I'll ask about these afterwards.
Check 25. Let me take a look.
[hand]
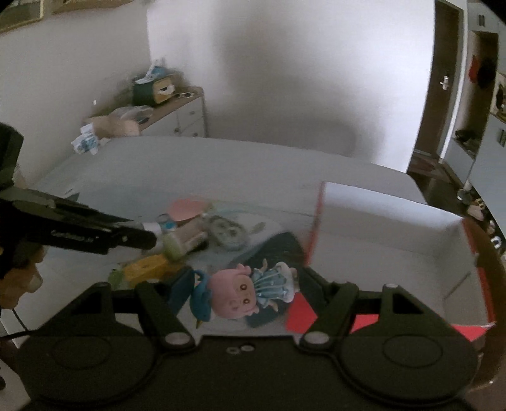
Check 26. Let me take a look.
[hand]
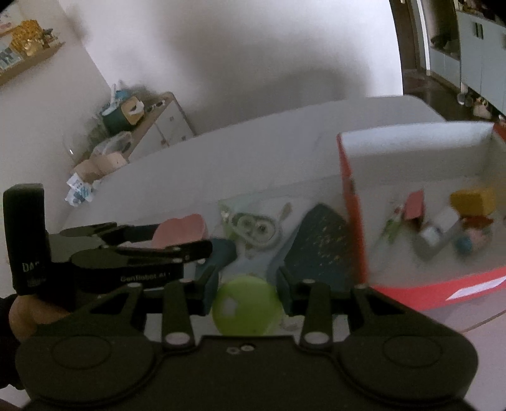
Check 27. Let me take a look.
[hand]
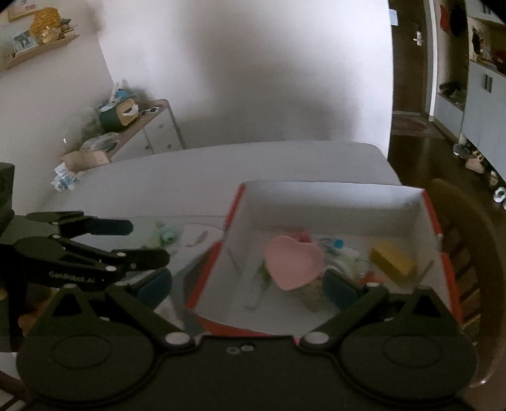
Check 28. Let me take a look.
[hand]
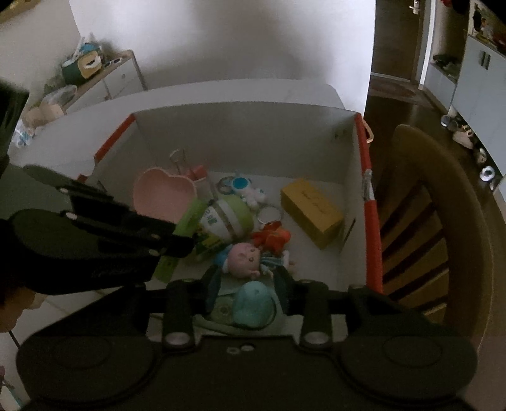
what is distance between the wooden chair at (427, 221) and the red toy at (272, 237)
29.0 centimetres.
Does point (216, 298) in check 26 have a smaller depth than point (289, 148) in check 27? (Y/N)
Y.
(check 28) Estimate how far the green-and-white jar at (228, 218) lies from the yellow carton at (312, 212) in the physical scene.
7.7 centimetres.
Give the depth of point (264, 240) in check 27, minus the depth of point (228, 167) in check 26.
-10.4 centimetres.
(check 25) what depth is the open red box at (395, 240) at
35.7 centimetres.
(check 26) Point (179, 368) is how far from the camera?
4.3 centimetres.
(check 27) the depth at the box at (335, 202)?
32.8 centimetres.
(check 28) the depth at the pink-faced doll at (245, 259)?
18.9 centimetres.
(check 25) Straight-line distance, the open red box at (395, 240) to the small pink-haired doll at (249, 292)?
34.4 centimetres.
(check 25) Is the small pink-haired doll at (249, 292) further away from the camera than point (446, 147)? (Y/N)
N.
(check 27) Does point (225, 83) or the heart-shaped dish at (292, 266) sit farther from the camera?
Point (225, 83).
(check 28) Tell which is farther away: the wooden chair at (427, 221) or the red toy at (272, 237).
The wooden chair.
